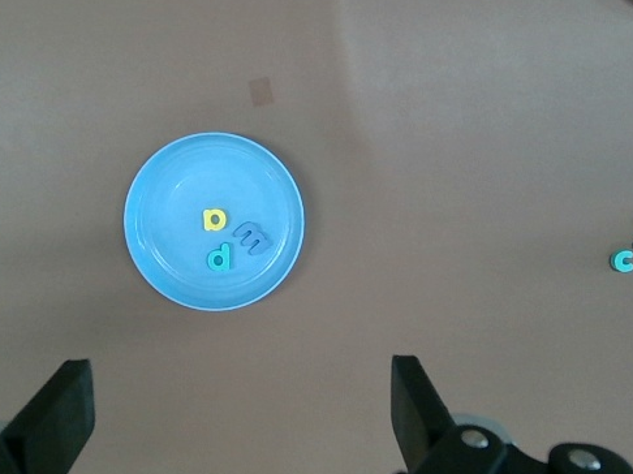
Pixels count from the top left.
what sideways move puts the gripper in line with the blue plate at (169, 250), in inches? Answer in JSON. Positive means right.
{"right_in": -4.4}

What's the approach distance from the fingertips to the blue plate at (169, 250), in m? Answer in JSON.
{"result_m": 0.405}

